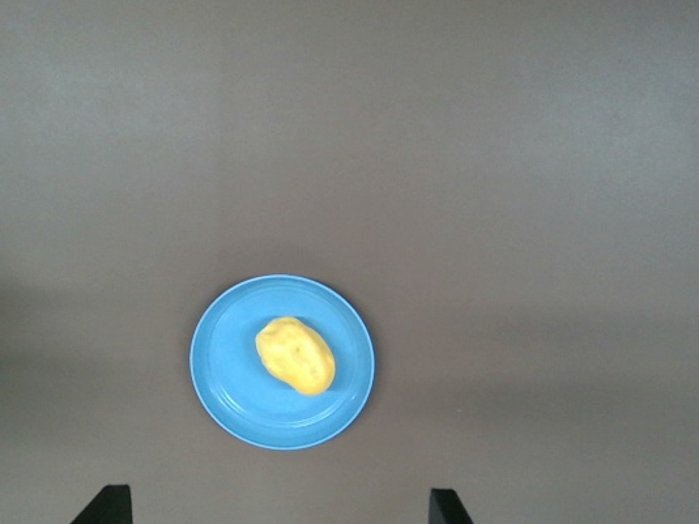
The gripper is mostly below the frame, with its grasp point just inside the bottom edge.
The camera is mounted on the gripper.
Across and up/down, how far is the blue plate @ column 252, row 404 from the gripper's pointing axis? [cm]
Move the gripper 5.9 centimetres left and 8.7 centimetres down.
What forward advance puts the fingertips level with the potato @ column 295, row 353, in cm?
33.8 centimetres or so.
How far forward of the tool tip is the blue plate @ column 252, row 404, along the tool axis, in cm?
Looks like 40.1 centimetres.
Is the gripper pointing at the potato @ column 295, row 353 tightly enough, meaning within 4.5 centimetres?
yes
